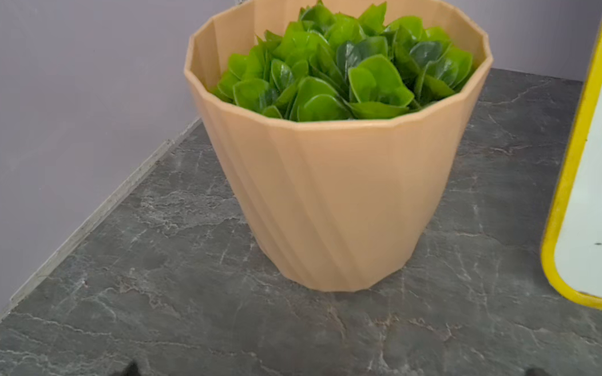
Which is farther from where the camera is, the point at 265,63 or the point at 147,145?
the point at 147,145

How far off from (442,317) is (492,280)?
4.0 centimetres

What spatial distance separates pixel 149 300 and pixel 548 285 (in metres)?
0.23

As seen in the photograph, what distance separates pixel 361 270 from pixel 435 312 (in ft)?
0.17

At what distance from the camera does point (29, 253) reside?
0.916ft

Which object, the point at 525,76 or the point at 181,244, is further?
the point at 525,76

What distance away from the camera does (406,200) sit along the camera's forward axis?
0.16 metres

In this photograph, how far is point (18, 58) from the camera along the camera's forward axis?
24.7 cm

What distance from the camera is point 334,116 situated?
0.487 ft

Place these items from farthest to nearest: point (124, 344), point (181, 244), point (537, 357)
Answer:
point (181, 244), point (124, 344), point (537, 357)

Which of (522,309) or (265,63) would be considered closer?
(265,63)

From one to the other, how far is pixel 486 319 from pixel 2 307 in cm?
30.7

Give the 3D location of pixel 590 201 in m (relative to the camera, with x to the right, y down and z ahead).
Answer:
(0.139, 0.006, 0.180)

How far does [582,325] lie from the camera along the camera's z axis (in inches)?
7.89

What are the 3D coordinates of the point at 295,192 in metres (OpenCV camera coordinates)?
(-0.002, 0.002, 0.155)

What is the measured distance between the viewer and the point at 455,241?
9.57 inches

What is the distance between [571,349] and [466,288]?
55mm

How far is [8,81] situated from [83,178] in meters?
0.08

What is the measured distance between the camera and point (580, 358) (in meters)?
0.19

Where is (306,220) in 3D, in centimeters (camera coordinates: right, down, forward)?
(0.3, 1.3, 16.8)

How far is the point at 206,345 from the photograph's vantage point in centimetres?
20.9

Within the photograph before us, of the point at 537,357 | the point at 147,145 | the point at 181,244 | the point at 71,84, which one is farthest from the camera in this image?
the point at 147,145

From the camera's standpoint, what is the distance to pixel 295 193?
6.15 inches
